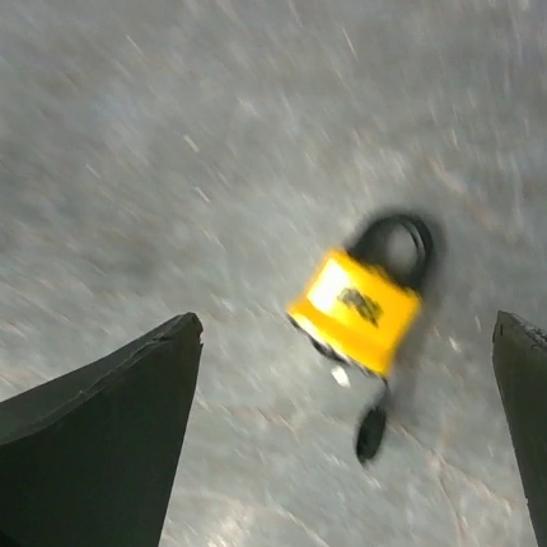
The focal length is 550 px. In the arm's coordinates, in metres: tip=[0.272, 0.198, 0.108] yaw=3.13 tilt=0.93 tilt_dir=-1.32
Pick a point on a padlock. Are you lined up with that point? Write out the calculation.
Padlock: at (360, 304)
Going straight down, the gripper lands at: (408, 304)
Error right in the image ≈ -0.019 m
Error up in the image ≈ 0.000 m
Image right, in the arm's axes = (cos(yaw), sin(yaw)) = (cos(3.13), sin(3.13)) = (-1.000, 0.012)
Image up, in the arm's axes = (-sin(yaw), cos(yaw)) = (-0.012, -1.000)
Move = error right * image right + error up * image up = -0.019 * (-1.000, 0.012) + 0.000 * (-0.012, -1.000) = (0.019, 0.000) m
Goal = tip + move = (0.272, 0.198) + (0.019, 0.000) = (0.291, 0.198) m
Length of the move = sqrt(0.019^2 + 0.000^2) = 0.019 m
Lined up (within 0.02 m)? 0.019 < 0.02, so yes
